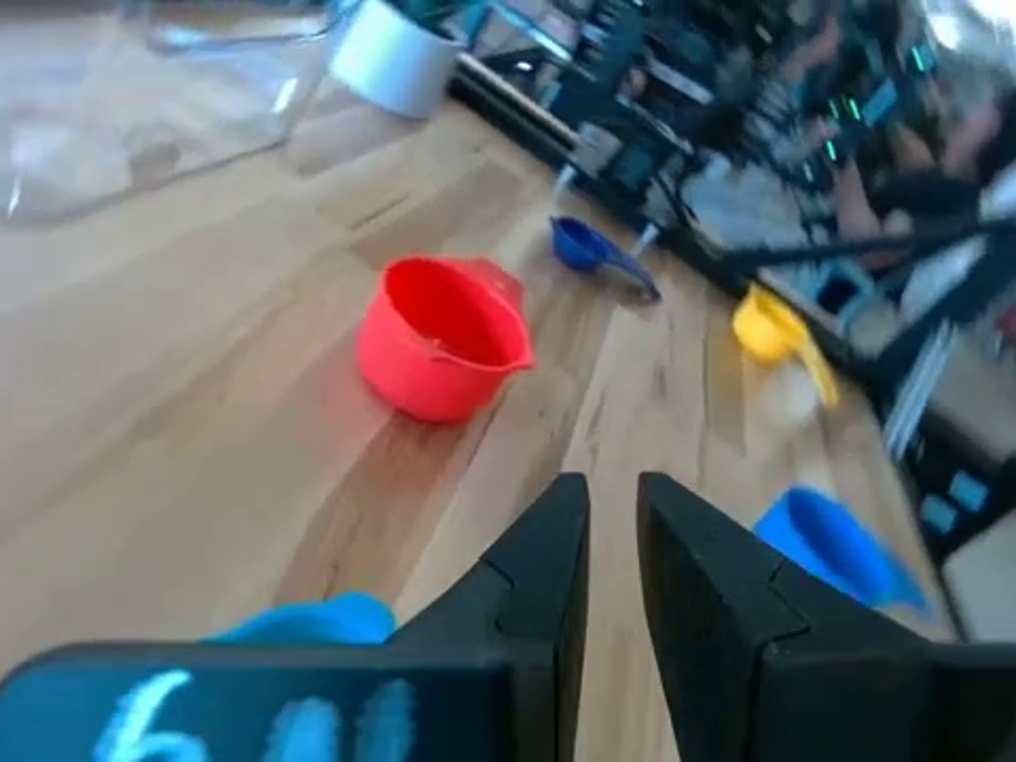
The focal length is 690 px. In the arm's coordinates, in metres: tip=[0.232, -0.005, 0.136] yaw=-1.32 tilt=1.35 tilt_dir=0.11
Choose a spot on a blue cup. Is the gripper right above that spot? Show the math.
Blue cup: at (348, 621)
Spot straight below the gripper: below the picture
Offset right in the picture ≈ -0.009 m
Offset up in the picture ≈ 0.048 m
Picture right, in the arm's axes = (cos(yaw), sin(yaw)) = (cos(-1.32), sin(-1.32)) = (0.248, -0.969)
Picture up, in the arm's axes = (-sin(yaw), cos(yaw)) = (0.969, 0.248)
Move = offset right × picture right + offset up × picture up = -0.009 × (0.248, -0.969) + 0.048 × (0.969, 0.248) = (0.044, 0.021) m
Goal = tip + move = (0.232, -0.005) + (0.044, 0.021) = (0.276, 0.016) m
Length of the move = √(0.044² + 0.021²) = 0.049 m
Lined up (within 0.02 m)? 0.049 ≥ 0.02, so no
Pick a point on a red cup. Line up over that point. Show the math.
Red cup: at (464, 299)
Spot straight below the gripper: below the picture
Offset right in the picture ≈ -0.002 m
Offset up in the picture ≈ 0.246 m
Picture right, in the arm's axes = (cos(yaw), sin(yaw)) = (cos(-1.32), sin(-1.32)) = (0.248, -0.969)
Picture up, in the arm's axes = (-sin(yaw), cos(yaw)) = (0.969, 0.248)
Move = offset right × picture right + offset up × picture up = -0.002 × (0.248, -0.969) + 0.246 × (0.969, 0.248) = (0.238, 0.063) m
Goal = tip + move = (0.232, -0.005) + (0.238, 0.063) = (0.470, 0.058) m
Length of the move = √(0.238² + 0.063²) = 0.246 m
Lined up already (within 0.02 m)? 0.246 ≥ 0.02, so no
